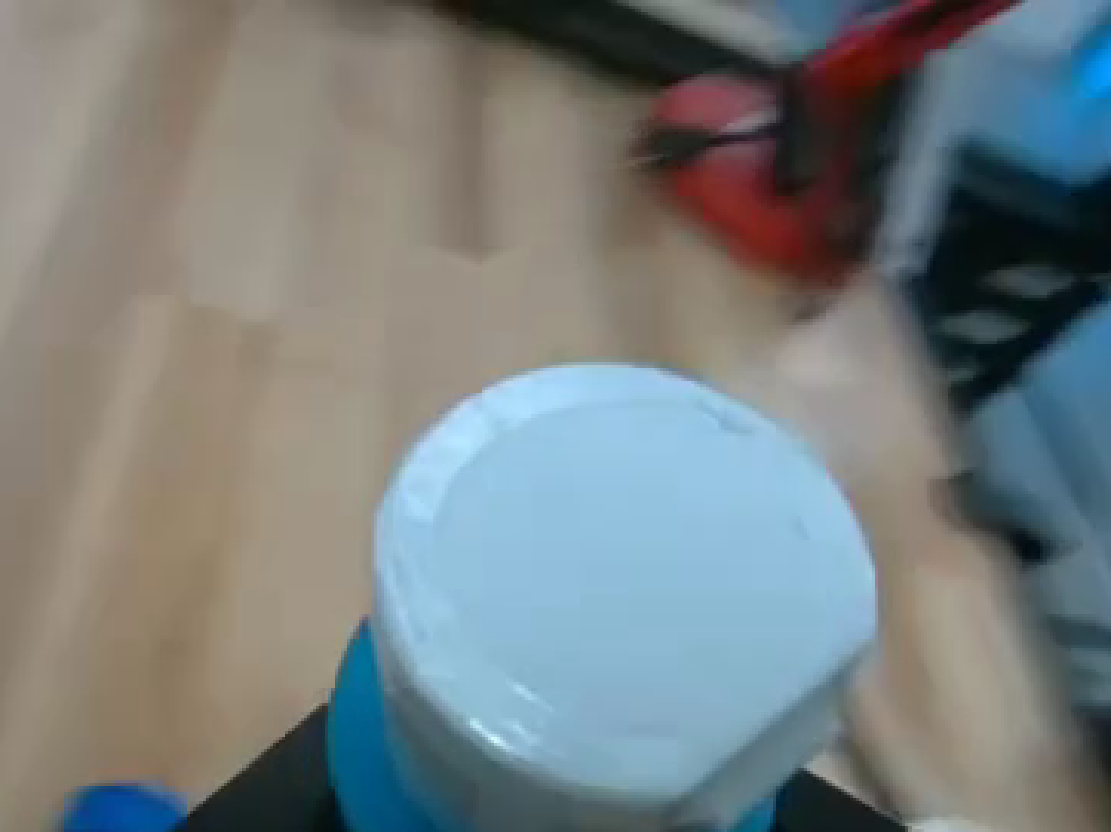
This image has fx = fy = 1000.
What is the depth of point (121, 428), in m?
0.305
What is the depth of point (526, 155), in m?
0.490
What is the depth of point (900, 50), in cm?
49.1
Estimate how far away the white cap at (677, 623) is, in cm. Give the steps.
Actual size ≈ 2.5 cm
Edges: (375, 623), (873, 623)
Apparent size = 873 - 375 = 498 px
Depth = focal length × actual size / apparent size = 1000 × 2.5 / 498 = 5.0 cm
